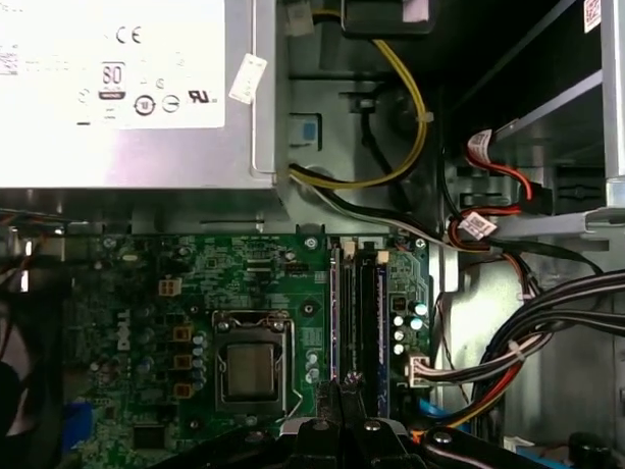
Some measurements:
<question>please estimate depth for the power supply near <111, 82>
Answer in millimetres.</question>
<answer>127</answer>
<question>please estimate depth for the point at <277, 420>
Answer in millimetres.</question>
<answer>260</answer>
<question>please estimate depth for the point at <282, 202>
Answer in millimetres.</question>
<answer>178</answer>
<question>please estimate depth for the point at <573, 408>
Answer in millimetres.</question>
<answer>287</answer>
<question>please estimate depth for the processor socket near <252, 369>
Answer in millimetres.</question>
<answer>258</answer>
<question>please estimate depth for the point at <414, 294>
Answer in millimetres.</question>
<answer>268</answer>
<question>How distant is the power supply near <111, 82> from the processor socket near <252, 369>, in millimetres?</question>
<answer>190</answer>
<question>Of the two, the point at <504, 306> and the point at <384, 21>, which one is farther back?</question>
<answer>point at <504, 306></answer>
